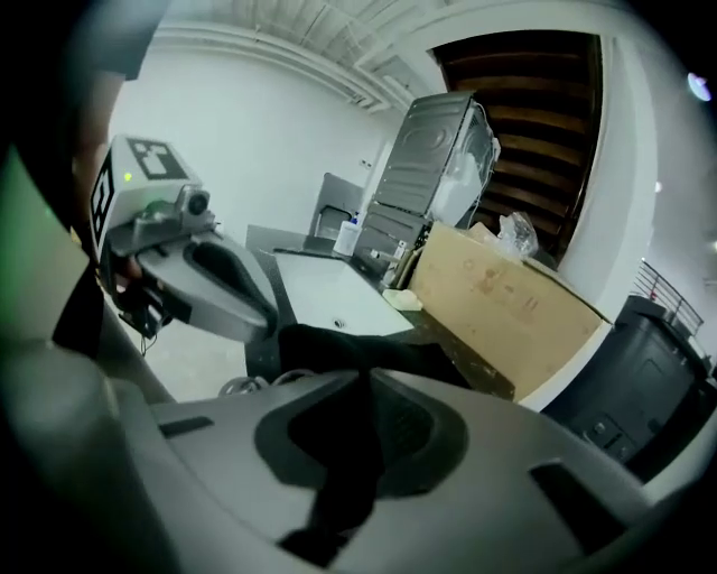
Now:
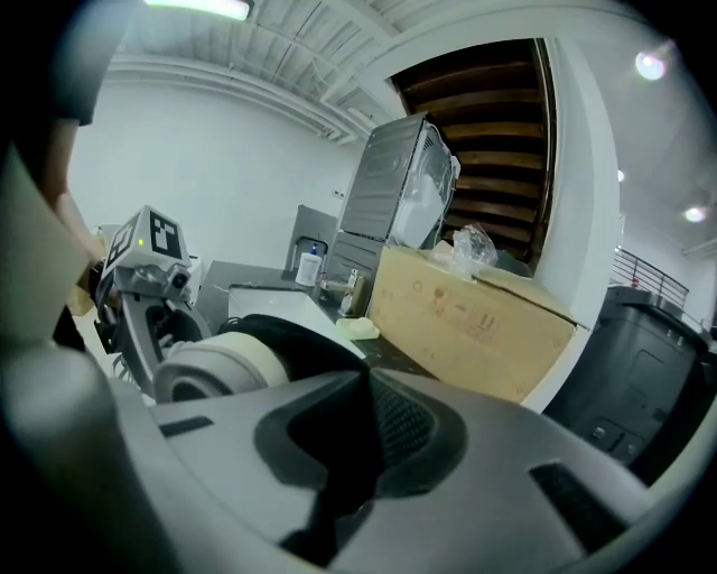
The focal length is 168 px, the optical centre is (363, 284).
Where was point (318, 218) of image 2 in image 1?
[344, 187]
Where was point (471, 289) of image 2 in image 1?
[520, 273]
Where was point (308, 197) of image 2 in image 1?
[335, 165]
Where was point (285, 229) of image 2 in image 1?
[310, 196]
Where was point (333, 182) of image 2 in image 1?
[360, 150]
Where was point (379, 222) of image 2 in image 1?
[417, 196]
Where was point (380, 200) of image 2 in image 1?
[419, 174]
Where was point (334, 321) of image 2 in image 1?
[379, 291]
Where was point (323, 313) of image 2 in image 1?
[365, 282]
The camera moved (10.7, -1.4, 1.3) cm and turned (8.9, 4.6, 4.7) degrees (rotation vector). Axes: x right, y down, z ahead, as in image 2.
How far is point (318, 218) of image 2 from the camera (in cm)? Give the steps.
Same point in image 1: (344, 187)
Lens distortion: too large to triangulate
Estimated depth ≈ 236.3 cm
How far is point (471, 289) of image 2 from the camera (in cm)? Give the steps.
Same point in image 1: (520, 273)
Lens distortion: too large to triangulate
Estimated depth ≈ 31.6 cm
